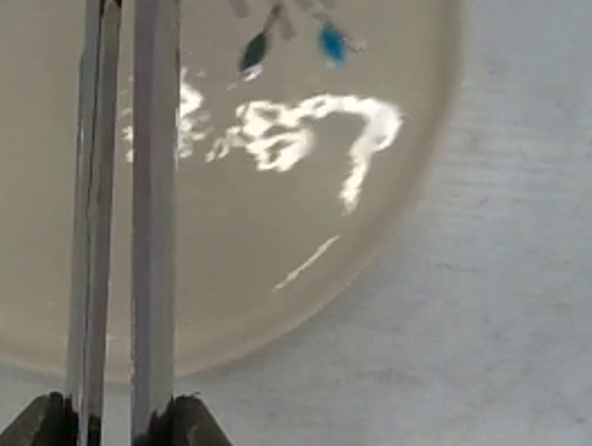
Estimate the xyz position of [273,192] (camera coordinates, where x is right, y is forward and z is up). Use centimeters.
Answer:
(-0.7, 27.1, 0.9)

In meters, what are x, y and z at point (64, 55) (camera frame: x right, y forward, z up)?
(-0.072, 0.271, 0.052)

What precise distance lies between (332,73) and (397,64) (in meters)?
0.019

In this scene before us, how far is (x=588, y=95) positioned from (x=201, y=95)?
0.372ft

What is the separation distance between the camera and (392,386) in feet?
0.915

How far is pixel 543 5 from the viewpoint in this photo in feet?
0.913

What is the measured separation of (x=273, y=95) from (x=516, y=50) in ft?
0.237

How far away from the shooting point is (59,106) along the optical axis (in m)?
0.272

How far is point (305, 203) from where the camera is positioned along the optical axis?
0.271 meters

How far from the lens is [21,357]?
0.885 feet

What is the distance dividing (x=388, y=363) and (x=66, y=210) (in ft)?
0.365

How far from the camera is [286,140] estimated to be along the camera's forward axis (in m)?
0.271

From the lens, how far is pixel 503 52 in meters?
0.278

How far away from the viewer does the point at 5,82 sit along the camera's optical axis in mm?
272

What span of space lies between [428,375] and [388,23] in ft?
0.347

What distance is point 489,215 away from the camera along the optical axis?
0.914 ft

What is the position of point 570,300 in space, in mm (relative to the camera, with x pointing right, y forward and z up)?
(81, 279, -24)

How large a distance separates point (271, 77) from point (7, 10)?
0.085 m
